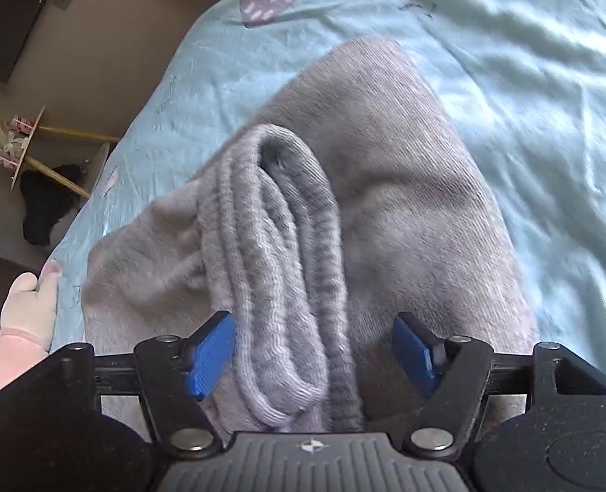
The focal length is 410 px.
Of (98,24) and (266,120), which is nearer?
(266,120)

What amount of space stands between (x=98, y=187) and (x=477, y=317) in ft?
2.477

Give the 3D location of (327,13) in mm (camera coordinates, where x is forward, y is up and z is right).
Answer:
(312, 201, 21)

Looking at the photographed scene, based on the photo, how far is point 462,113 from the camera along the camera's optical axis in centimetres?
18.8

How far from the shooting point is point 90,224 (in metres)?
0.695

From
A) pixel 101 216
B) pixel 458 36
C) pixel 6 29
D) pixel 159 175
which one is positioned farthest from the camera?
pixel 6 29

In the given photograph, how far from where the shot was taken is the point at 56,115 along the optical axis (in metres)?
1.799

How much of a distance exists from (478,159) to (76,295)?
2.280ft

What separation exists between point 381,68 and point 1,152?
2031mm

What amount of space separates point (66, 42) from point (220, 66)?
5.572 ft

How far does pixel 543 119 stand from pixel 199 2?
1.834 meters

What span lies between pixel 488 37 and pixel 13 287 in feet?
3.319

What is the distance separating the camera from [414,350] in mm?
105

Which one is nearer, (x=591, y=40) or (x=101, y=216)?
(x=591, y=40)

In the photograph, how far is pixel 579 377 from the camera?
7.3 centimetres

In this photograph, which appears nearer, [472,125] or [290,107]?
[472,125]

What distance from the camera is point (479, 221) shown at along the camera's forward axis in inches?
5.91

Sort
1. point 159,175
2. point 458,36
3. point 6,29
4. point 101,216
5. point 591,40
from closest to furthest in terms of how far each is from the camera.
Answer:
1. point 591,40
2. point 458,36
3. point 159,175
4. point 101,216
5. point 6,29

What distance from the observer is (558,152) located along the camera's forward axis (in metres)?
0.143

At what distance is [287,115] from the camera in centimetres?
22.5

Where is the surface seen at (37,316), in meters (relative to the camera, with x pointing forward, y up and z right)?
(0.751, -0.162, -0.582)

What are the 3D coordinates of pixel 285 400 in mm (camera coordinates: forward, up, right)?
(136, -54, -6)

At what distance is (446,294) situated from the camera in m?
0.148
